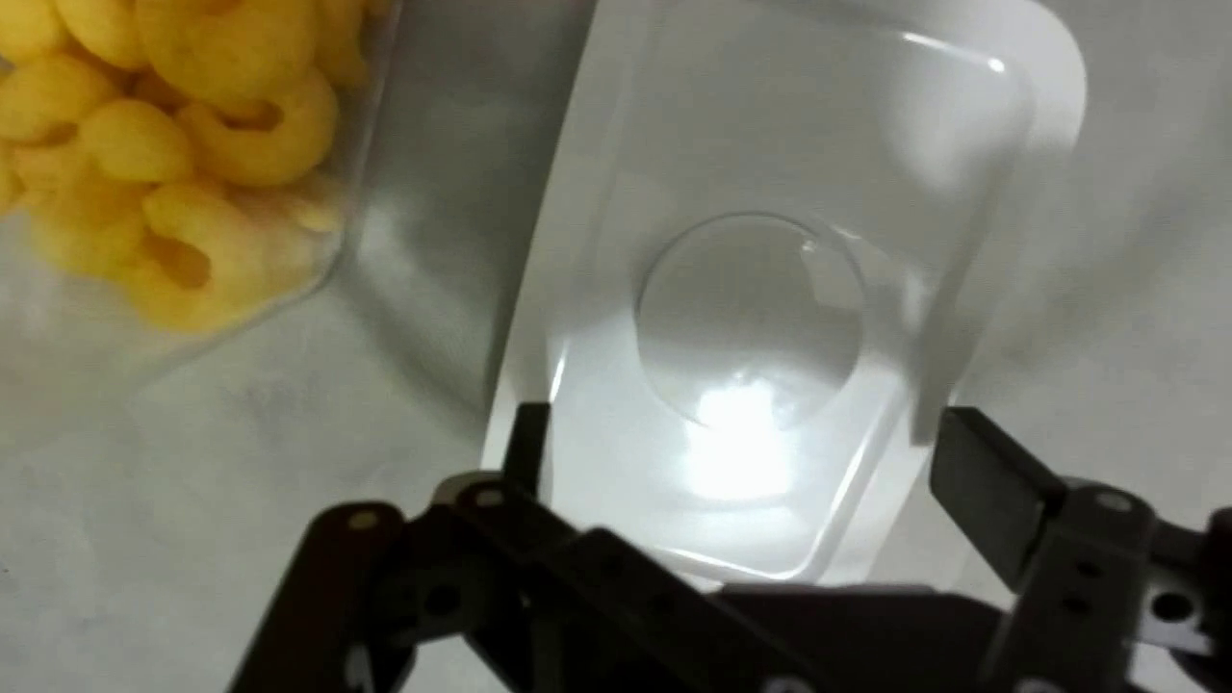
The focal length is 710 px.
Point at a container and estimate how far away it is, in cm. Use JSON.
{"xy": [814, 145], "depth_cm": 17.9}
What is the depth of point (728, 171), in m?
0.18
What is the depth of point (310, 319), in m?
0.21
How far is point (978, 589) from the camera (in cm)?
21.9
